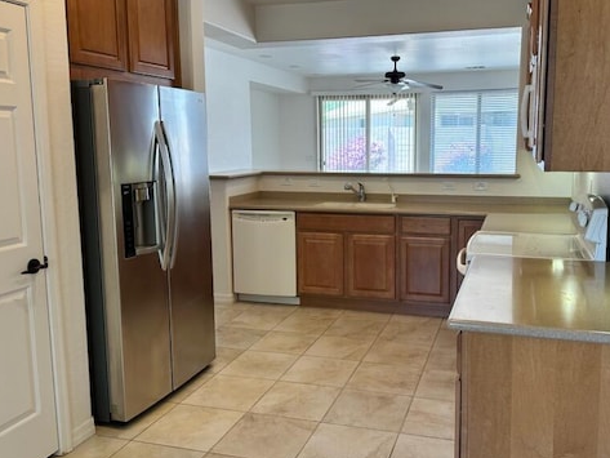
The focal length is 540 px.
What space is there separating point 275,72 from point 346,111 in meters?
2.04

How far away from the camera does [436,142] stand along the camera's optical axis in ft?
31.5

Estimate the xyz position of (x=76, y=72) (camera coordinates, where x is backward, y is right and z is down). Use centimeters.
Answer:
(-268, -110, -76)

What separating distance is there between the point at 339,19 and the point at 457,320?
3520mm

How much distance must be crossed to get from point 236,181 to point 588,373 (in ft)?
12.6

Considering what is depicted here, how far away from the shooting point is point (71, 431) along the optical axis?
2.69m

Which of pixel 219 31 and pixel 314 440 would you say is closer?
pixel 314 440

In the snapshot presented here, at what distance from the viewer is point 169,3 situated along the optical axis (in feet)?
10.8

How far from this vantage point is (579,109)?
1501 mm

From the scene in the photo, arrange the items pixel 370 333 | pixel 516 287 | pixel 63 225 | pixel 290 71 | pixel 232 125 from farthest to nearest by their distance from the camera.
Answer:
pixel 290 71, pixel 232 125, pixel 370 333, pixel 63 225, pixel 516 287

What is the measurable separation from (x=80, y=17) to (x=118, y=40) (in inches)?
9.7

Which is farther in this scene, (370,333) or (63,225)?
(370,333)

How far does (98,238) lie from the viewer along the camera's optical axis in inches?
106

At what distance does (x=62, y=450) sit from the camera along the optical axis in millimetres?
2642

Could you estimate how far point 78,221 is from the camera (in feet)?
8.62

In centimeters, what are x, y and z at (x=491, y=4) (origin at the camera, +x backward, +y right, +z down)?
(-412, 148, -177)

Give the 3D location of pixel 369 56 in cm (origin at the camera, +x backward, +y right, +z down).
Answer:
(-707, 86, -230)

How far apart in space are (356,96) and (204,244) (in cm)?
712

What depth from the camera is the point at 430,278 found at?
14.4 feet

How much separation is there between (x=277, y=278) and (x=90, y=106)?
2.57m

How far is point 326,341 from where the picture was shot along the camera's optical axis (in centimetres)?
399

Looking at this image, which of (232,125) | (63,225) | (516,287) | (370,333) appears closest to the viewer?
(516,287)

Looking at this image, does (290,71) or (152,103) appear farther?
(290,71)
